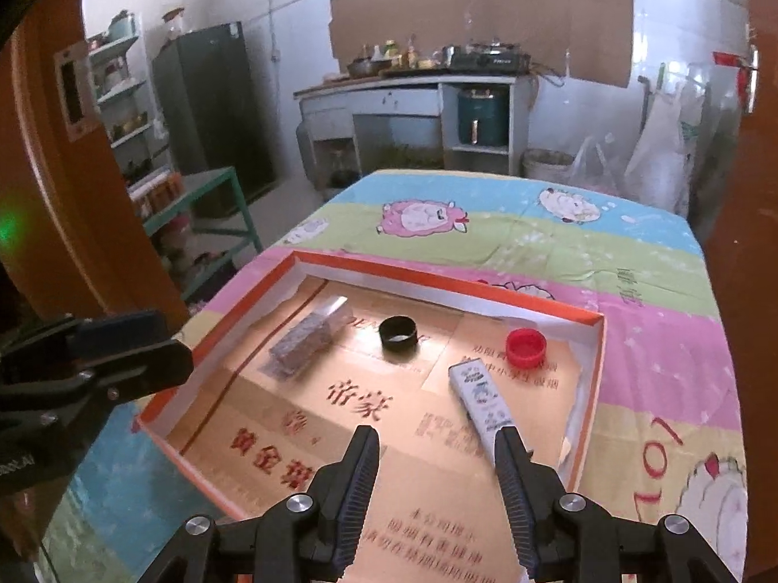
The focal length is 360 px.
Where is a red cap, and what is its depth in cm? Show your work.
Location: (527, 345)
Endpoints: (505, 348), (546, 348)
Apparent size = 546 − 505 = 41 px
Physical size ≈ 3.0 cm
Distance = focal length × physical size / apparent size = 360 × 3.0 / 41 = 26.3 cm
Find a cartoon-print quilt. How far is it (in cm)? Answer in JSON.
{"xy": [667, 438], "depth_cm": 20.3}
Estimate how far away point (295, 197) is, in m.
2.201
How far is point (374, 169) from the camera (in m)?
1.821
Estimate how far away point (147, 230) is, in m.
0.944
